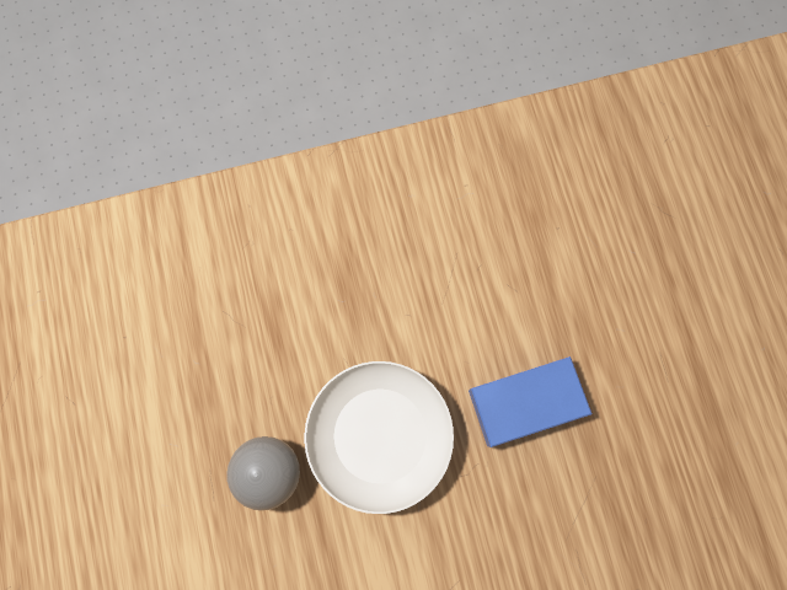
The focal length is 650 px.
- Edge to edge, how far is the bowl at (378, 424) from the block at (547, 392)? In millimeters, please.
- Approximately 17 mm
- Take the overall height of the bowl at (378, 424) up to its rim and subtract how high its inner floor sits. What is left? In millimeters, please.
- Approximately 18 mm
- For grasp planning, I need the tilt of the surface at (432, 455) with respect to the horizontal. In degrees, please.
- Approximately 39 degrees
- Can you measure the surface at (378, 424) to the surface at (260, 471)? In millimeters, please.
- Approximately 74 mm
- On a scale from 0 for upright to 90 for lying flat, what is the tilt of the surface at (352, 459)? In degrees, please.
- Approximately 90 degrees
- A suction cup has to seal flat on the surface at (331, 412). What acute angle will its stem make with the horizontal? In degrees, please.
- Approximately 53 degrees
